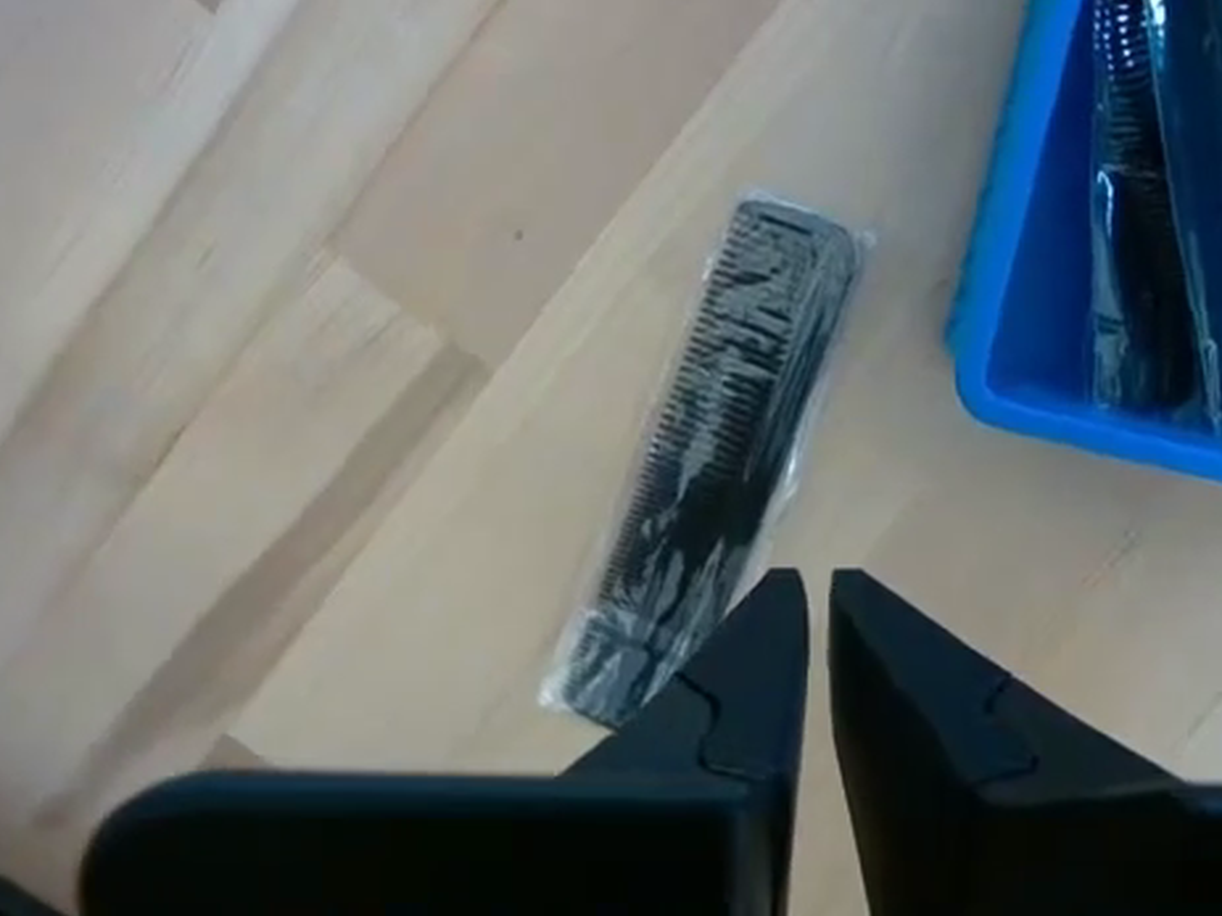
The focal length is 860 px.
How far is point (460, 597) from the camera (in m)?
0.197
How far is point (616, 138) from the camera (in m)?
0.189
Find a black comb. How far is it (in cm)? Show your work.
Position in the image: (785, 273)
Edges: (648, 445), (775, 496)
Apparent size = sqrt((775 - 648)^2 + (496 - 445)^2) = 137 px
Physical size ≈ 3.2 cm
Depth = focal length * physical size / apparent size = 860 * 3.2 / 137 = 20.1 cm
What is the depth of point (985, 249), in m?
0.145
